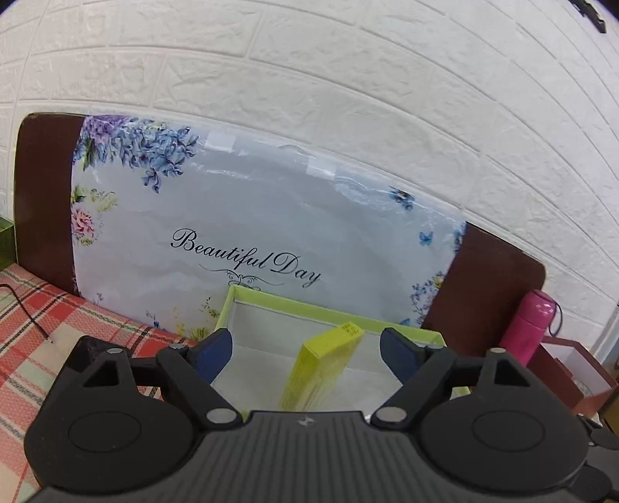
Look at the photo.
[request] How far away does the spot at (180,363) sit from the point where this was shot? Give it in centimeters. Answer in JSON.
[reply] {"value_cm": 8.3}
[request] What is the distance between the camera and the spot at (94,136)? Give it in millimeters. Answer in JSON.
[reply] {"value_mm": 248}
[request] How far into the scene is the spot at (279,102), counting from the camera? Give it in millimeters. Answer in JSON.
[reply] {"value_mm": 272}
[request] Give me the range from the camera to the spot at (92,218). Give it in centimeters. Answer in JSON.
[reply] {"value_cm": 28.1}
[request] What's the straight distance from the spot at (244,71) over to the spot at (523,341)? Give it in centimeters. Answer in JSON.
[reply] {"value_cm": 51.4}
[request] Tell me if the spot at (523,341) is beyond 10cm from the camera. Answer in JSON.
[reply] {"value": true}
